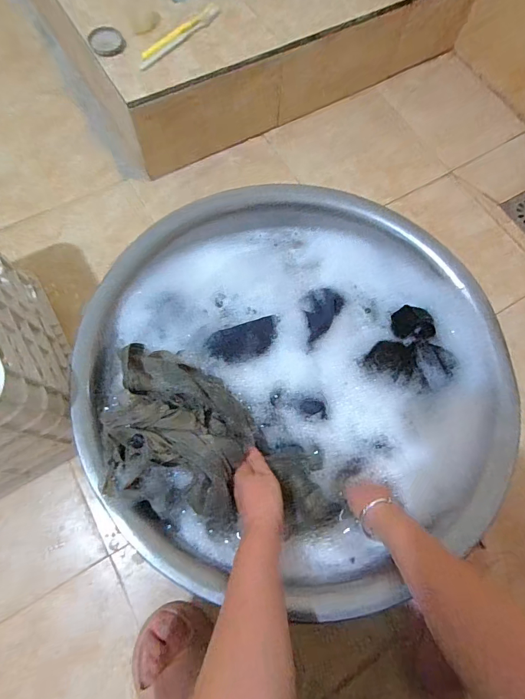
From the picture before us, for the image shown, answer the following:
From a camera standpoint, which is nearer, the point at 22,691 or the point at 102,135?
the point at 22,691

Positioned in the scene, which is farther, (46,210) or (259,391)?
(46,210)

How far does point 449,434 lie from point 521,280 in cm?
42.5

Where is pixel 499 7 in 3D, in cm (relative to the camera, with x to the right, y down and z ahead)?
(52.4, -75.6, 83.6)

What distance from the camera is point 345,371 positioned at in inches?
20.31

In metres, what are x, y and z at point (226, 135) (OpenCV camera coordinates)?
(-0.075, -0.440, 0.779)

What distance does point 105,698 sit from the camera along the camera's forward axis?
507mm

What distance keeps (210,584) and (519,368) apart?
62.3 centimetres

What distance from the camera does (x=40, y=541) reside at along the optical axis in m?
0.558

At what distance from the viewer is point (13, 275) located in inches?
23.30

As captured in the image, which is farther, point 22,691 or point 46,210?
point 46,210

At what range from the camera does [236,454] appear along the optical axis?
18.00 inches

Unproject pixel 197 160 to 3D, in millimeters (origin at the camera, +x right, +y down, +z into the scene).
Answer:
(-134, -389, 780)

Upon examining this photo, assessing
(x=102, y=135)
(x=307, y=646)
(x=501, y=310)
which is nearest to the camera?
(x=307, y=646)

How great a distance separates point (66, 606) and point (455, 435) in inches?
22.99

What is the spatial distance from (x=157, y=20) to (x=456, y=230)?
68.5 centimetres

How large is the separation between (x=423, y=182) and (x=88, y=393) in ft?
2.507

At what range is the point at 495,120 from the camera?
0.882 m

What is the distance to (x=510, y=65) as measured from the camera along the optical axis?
34.69 inches

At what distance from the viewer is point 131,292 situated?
20.17 inches

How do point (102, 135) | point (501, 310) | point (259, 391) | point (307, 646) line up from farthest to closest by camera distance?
1. point (102, 135)
2. point (501, 310)
3. point (307, 646)
4. point (259, 391)

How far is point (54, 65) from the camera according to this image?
0.878 metres

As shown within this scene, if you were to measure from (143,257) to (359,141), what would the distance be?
0.603 metres
